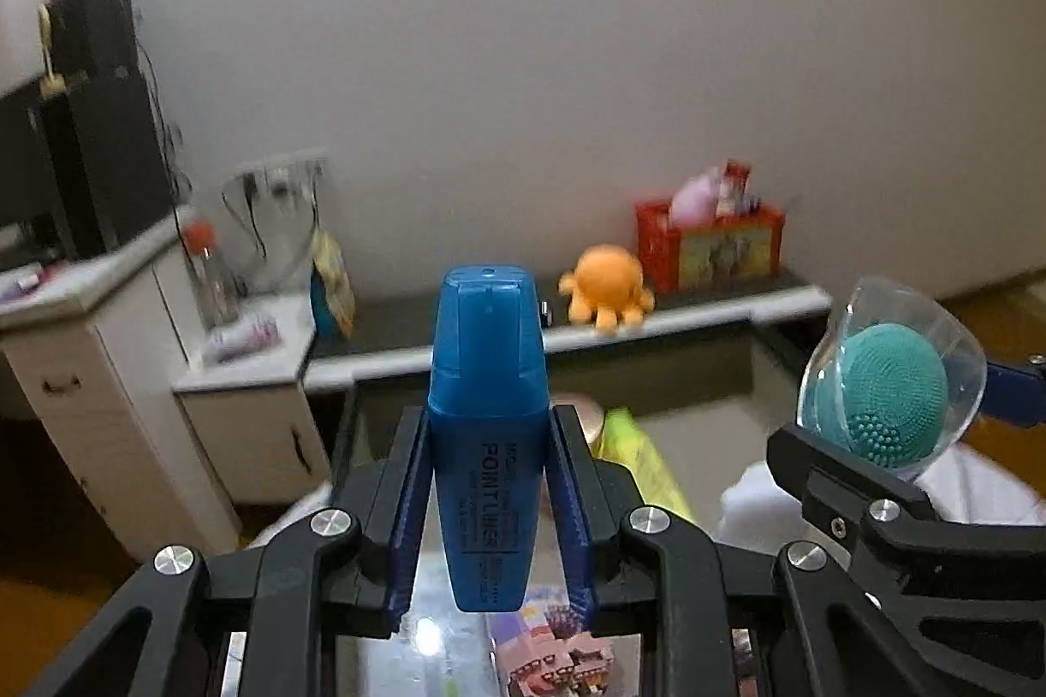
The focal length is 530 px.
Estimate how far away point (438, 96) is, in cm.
114.1
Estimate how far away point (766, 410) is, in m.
0.310
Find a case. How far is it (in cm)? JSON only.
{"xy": [892, 377], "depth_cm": 9.6}
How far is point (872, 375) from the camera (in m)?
0.099
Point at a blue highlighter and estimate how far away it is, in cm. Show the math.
Position in the image: (488, 433)
Endpoints: (430, 439), (549, 439)
Apparent size = 549 - 430 = 119 px
True size ≈ 2.5 cm
Distance = focal length * true size / apparent size = 530 * 2.5 / 119 = 11.1 cm
